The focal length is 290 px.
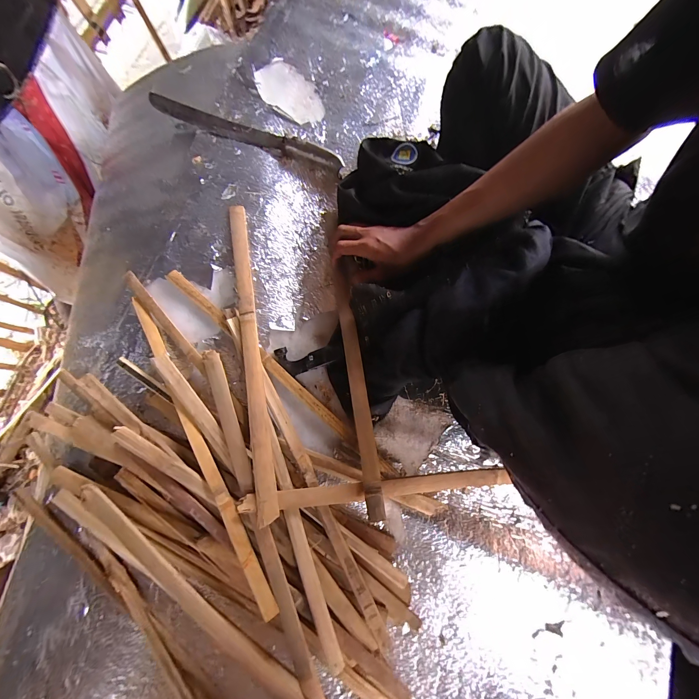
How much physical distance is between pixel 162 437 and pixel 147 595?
0.220 meters

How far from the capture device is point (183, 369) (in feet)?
1.541

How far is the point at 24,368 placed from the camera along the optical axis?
3.701ft

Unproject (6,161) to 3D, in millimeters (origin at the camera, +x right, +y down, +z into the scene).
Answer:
(-797, -438, 682)

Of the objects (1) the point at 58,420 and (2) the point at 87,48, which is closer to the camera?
(1) the point at 58,420

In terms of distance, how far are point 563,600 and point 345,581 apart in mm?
318

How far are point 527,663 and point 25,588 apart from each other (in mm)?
720

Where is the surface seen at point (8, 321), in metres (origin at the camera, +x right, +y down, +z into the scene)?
(-1.241, -0.101, 1.068)

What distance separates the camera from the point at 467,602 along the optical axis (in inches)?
17.02

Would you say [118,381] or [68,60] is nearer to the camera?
[118,381]

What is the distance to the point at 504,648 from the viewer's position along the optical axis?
1.394 ft

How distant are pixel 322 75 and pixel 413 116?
0.218 meters

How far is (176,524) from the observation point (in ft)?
1.351

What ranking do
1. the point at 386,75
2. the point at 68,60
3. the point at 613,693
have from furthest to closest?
1. the point at 68,60
2. the point at 386,75
3. the point at 613,693

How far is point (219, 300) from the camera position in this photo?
49.0 centimetres

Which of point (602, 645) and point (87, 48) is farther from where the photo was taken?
point (87, 48)

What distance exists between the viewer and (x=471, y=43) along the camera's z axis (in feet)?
1.683

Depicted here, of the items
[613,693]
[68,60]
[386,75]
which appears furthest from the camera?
[68,60]

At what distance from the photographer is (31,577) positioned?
0.414 meters

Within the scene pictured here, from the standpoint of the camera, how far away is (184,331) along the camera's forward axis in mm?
476

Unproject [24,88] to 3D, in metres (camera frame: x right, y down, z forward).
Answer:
(-0.722, -0.580, 0.651)

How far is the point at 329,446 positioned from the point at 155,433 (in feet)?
0.834

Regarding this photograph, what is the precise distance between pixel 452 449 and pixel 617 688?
0.379 meters
